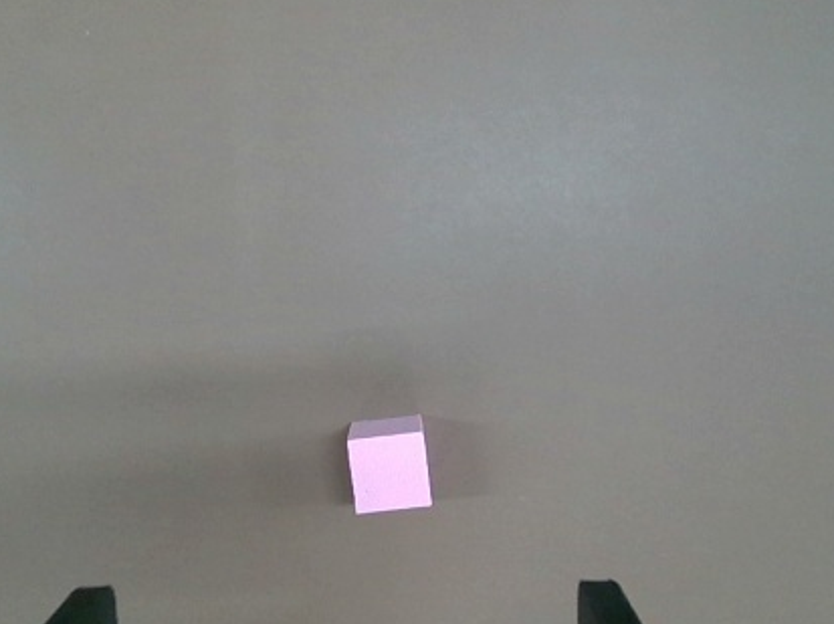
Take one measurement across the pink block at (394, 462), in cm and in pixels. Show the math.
Real size: about 5.9 cm
Edge pixels: (352, 468), (426, 459)
Apparent size = sqrt((426 - 352)^2 + (468 - 459)^2) = 75 px
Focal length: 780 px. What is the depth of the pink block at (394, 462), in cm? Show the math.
Distance = focal length * real size / apparent size = 780 * 5.9 / 75 = 61.4 cm
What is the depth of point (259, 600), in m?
0.682
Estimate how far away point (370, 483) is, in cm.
61.4
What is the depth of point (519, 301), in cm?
65.6
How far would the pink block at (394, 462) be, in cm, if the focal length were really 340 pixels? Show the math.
Distance = focal length * real size / apparent size = 340 * 5.9 / 75 = 26.7 cm
